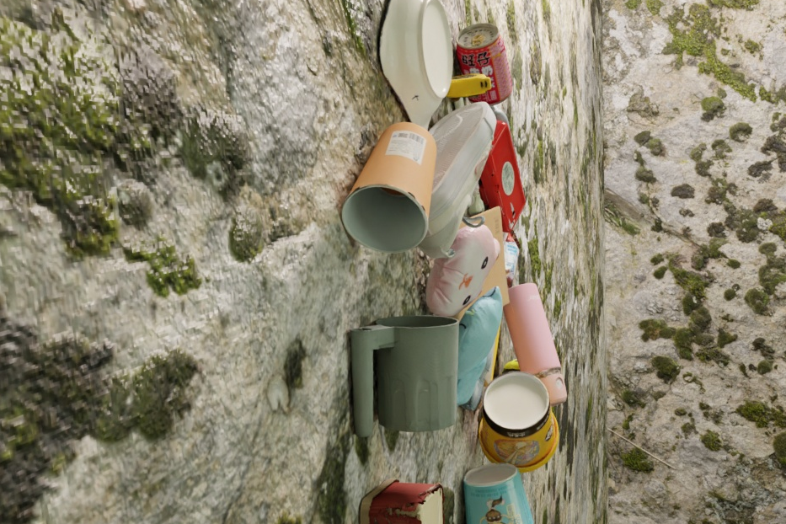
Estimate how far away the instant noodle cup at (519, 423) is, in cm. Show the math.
Edges: (516, 362), (516, 467)
Actual size ≈ 15.1 cm
Size in the image = 467 - 362 = 105 px
Focal length ≈ 770 px
Depth = focal length × actual size / size in the image = 770 × 15.1 / 105 = 110.7 cm
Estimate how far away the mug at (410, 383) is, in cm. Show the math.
Edges: (405, 316), (405, 432)
Actual size ≈ 11.3 cm
Size in the image = 432 - 316 = 116 px
Depth = focal length × actual size / size in the image = 770 × 11.3 / 116 = 75.0 cm
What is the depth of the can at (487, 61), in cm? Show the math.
Edges: (473, 24), (496, 104)
Actual size ≈ 11.4 cm
Size in the image = √((496 - 473)² + (104 - 24)²) = 83 px
Depth = focal length × actual size / size in the image = 770 × 11.4 / 83 = 105.8 cm
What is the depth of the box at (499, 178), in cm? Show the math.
Edges: (493, 109), (517, 221)
Actual size ≈ 17.6 cm
Size in the image = √((517 - 493)² + (221 - 109)²) = 115 px
Depth = focal length × actual size / size in the image = 770 × 17.6 / 115 = 117.8 cm
